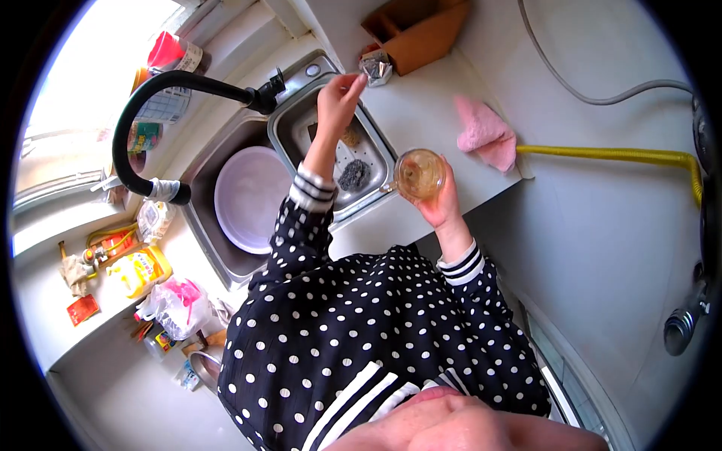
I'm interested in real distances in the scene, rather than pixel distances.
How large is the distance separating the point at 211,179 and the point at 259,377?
0.699 meters

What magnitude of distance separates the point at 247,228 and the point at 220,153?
0.892 feet

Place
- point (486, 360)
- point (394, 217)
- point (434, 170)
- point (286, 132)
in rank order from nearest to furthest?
1. point (486, 360)
2. point (434, 170)
3. point (394, 217)
4. point (286, 132)

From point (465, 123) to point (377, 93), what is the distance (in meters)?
0.200

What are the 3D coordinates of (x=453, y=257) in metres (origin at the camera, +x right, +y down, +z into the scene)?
(0.150, 0.047, 0.373)

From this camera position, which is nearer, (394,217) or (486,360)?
(486,360)

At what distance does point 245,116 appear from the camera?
0.501 meters

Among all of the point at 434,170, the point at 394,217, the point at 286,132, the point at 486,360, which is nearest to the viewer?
the point at 486,360

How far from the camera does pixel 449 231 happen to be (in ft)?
1.207

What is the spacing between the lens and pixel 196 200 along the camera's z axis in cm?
62.2

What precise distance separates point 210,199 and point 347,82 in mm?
604

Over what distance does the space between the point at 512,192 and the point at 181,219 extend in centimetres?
97.4

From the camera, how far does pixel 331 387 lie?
0.163m

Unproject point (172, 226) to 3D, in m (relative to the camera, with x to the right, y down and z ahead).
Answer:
(-0.660, -0.013, 0.581)

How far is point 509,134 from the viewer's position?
349 millimetres

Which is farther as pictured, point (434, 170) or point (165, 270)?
point (165, 270)

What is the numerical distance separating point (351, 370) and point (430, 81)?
1.704ft

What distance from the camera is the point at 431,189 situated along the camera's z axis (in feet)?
1.253

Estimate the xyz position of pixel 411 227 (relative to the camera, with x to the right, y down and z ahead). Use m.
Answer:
(0.098, -0.006, 0.492)

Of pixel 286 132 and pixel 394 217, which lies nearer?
pixel 394 217

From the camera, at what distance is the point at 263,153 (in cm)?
68.1

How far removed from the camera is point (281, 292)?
0.227 meters

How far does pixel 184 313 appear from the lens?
0.491m
